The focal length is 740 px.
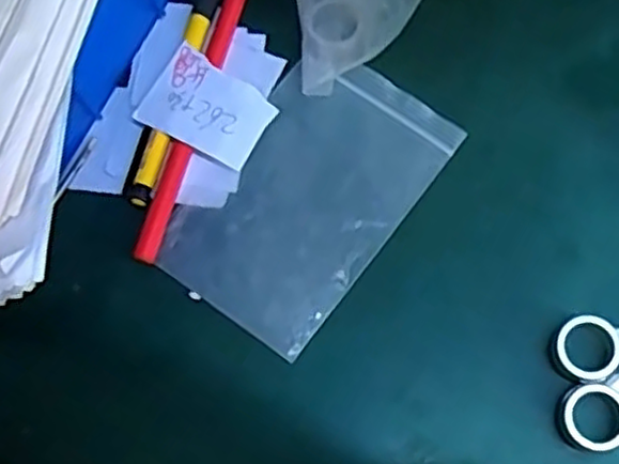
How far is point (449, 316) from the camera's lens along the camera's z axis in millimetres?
299

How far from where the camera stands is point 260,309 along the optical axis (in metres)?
0.303

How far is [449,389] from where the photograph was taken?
0.290 meters

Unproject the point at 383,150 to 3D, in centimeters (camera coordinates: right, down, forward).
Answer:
(3.3, -3.5, 32.2)

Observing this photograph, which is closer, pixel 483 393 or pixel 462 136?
pixel 483 393

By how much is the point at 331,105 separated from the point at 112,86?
0.097 m

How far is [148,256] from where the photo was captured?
0.312 metres

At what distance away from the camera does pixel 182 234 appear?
1.039 ft

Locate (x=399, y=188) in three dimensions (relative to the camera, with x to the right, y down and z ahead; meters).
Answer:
(0.039, -0.018, 0.317)

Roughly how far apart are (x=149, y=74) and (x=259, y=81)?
4.9 cm

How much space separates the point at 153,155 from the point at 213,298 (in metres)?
0.067

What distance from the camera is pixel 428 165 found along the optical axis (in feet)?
1.047

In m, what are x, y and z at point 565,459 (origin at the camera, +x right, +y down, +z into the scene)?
(0.100, 0.088, 0.273)

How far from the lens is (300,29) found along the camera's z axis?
33.4 cm

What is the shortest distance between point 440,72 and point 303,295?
11.8cm

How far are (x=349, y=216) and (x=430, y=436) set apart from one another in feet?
0.320

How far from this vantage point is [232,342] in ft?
0.991

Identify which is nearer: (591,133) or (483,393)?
(483,393)

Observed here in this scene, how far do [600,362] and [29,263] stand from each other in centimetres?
20.8

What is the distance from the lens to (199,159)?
0.327 meters
